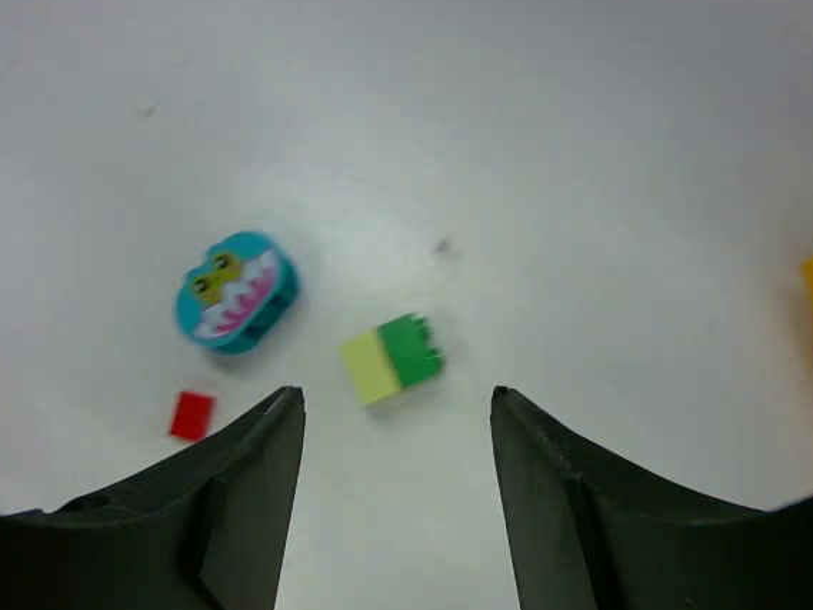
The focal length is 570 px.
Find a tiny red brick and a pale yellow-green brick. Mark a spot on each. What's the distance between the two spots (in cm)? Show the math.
Tiny red brick: at (195, 407), depth: about 28.7 cm
Pale yellow-green brick: at (366, 359), depth: about 26.2 cm
Difference across the image: about 9.3 cm
Depth difference = 28.7 - 26.2 = 2.5 cm
Distance = sqrt(difference across the image^2 + depth difference^2) = sqrt(9.3^2 + 2.5^2) = 9.6 cm
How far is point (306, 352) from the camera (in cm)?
29.5
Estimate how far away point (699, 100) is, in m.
0.307
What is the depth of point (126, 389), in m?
0.297
